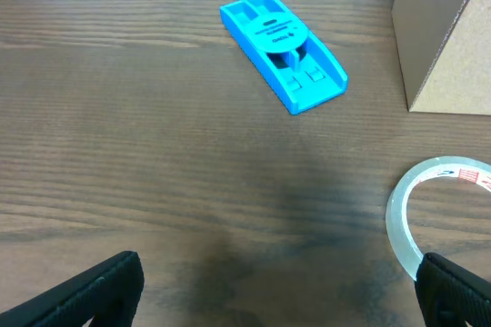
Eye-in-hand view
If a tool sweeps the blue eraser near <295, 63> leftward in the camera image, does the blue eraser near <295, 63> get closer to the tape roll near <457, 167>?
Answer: No.
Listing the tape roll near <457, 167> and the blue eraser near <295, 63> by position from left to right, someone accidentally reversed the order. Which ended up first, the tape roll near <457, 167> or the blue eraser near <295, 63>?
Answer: The tape roll.
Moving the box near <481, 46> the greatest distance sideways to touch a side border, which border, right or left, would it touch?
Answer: Left.
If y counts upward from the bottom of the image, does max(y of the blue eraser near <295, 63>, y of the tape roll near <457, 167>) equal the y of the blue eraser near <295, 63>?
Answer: Yes.
